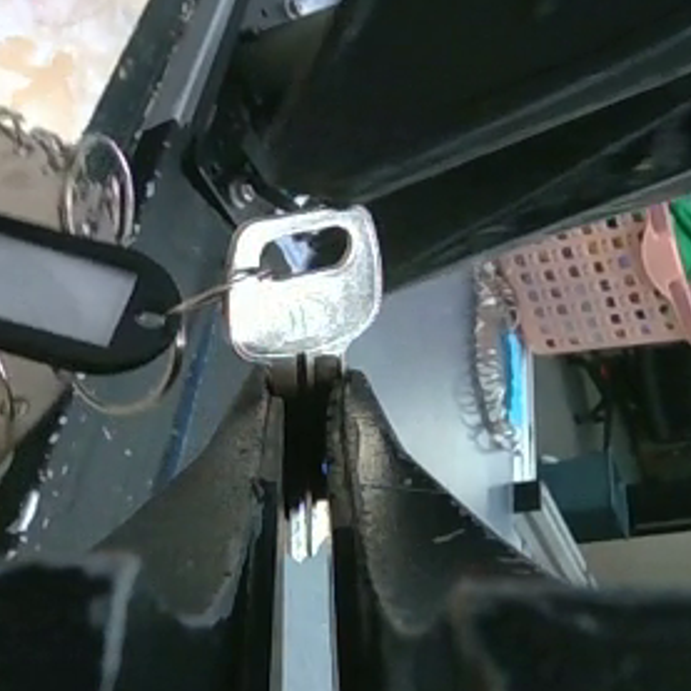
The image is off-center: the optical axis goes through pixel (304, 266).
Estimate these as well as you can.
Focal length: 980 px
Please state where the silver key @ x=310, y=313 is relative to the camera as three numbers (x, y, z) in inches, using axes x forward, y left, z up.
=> (5.0, 0.0, -0.2)
